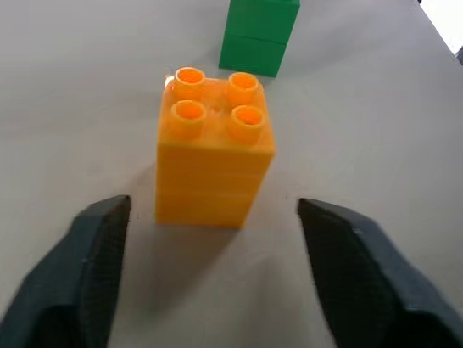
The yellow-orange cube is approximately 30 mm in width.
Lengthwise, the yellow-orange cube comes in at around 46 mm.
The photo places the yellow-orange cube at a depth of 88 mm.
